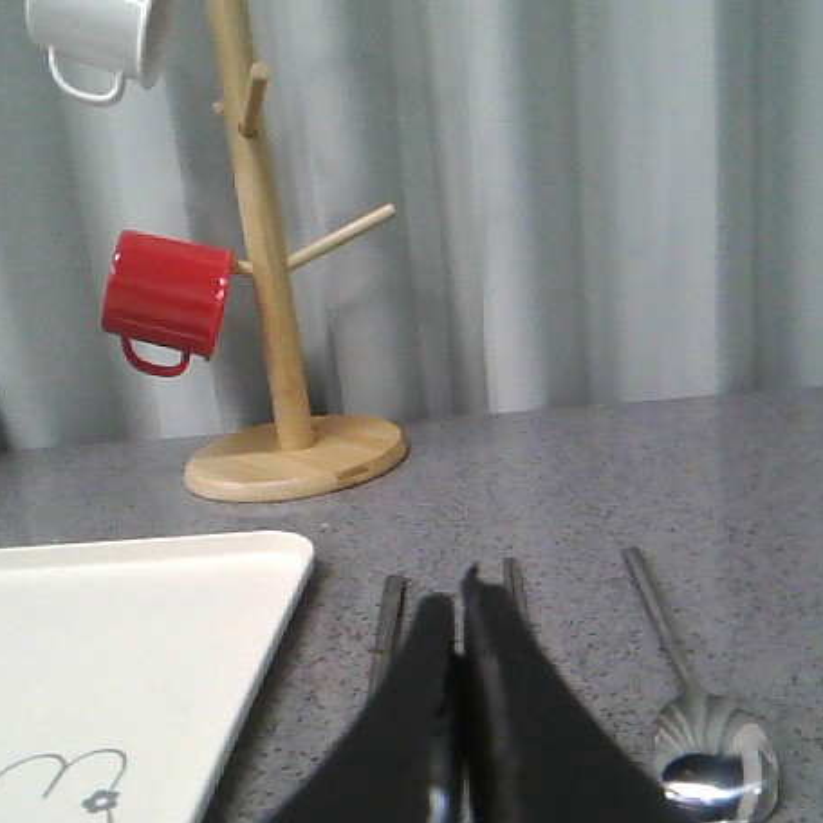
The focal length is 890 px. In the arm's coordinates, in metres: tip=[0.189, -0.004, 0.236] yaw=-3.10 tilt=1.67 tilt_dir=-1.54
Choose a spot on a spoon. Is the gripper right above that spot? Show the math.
Spoon: pixel (719, 769)
Spot straight below the gripper: below the image
Gap right in the image ≈ 0.065 m
Gap up in the image ≈ 0.131 m
Image right, in the arm's axes = (cos(yaw), sin(yaw)) = (cos(-3.10), sin(-3.10)) = (-0.999, -0.042)
Image up, in the arm's axes = (-sin(yaw), cos(yaw)) = (0.042, -0.999)
Move = gap right * image right + gap up * image up = 0.065 * (-0.999, -0.042) + 0.131 * (0.042, -0.999) = (-0.059, -0.134) m
Goal = tip + move = (0.189, -0.004) + (-0.059, -0.134) = (0.130, -0.138) m
Distance to move = sqrt((-0.059)^2 + (-0.134)^2) = 0.146 m
Lined up (within 0.02 m)? 0.146 >= 0.02, so no
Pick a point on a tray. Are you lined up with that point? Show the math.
Tray: pixel (94, 632)
Spot straight below the gripper: below the image
Gap right in the image ≈ -0.178 m
Gap up in the image ≈ 0.257 m
Image right, in the arm's axes = (cos(yaw), sin(yaw)) = (cos(-3.10), sin(-3.10)) = (-0.999, -0.042)
Image up, in the arm's axes = (-sin(yaw), cos(yaw)) = (0.042, -0.999)
Move = gap right * image right + gap up * image up = -0.178 * (-0.999, -0.042) + 0.257 * (0.042, -0.999) = (0.189, -0.249) m
Goal = tip + move = (0.189, -0.004) + (0.189, -0.249) = (0.378, -0.253) m
Distance to move = sqrt(0.189^2 + (-0.249)^2) = 0.313 m
Lined up (within 0.02 m)? 0.313 >= 0.02, so no
